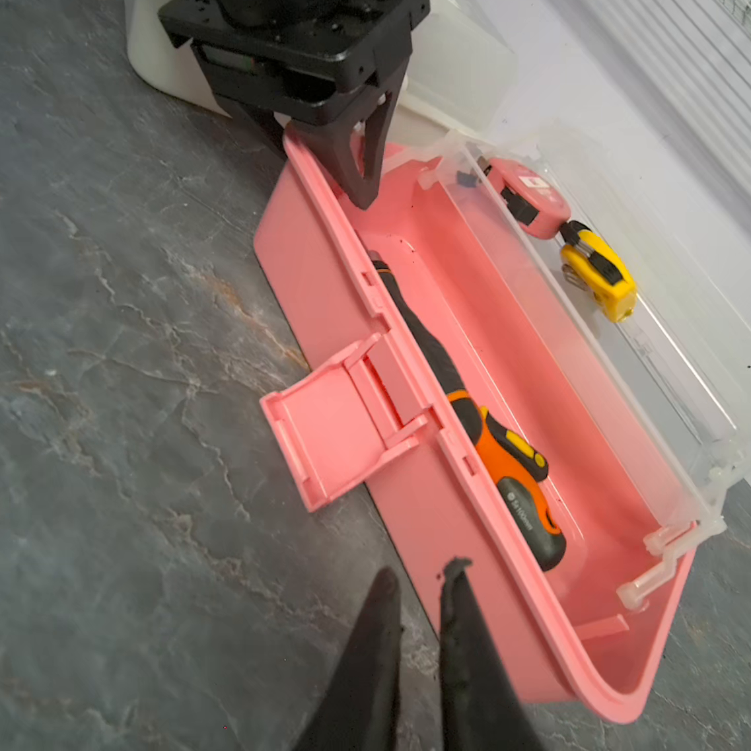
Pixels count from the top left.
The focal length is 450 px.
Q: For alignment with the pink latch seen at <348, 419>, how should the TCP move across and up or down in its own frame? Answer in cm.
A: left 2.9 cm, down 2.3 cm
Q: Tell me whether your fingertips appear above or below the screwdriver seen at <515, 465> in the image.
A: below
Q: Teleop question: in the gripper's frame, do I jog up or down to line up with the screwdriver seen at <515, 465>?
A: down
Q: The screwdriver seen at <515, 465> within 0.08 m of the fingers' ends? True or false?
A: false
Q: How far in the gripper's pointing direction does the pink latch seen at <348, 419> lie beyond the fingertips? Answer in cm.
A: 9.5 cm
